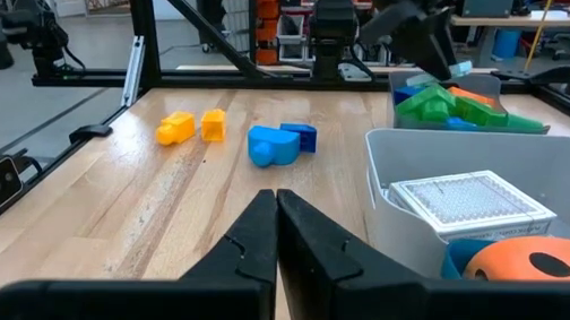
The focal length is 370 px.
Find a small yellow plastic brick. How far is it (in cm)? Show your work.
Position in the image: (175, 131)
Opposite edges: (157, 129), (194, 126)
Size in pixels = √((194 - 157)² + (129 - 126)²) = 37 px
True size ≈ 5.4 cm
Depth = focal length × true size / size in pixels = 370 × 5.4 / 37 = 54.0 cm
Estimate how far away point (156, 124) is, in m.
0.59
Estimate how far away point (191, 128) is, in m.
0.55
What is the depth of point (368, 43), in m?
0.39
